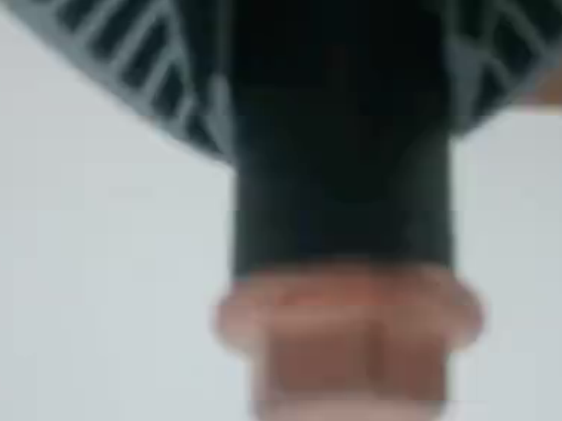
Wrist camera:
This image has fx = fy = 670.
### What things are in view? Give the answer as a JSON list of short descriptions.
["black cylindrical part", "copper-coloured fitting with a rounded rim", "dark ribbed or lattice-patterned parts at the top left and top right", "pale white or grey surface", "small brown area at the right edge"]

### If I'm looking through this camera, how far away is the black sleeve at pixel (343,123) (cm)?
11 centimeters.

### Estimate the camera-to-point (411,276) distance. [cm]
10 centimeters.

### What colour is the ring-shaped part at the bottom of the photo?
It is a pinkish copper or orange-brown colour.

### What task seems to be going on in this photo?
A dark cylindrical part seems to be being fitted onto or taken off a copper-coloured fitting, though the blur makes it hard to be sure which.

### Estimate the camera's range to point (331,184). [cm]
11 centimeters.

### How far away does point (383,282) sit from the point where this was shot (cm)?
10 centimeters.

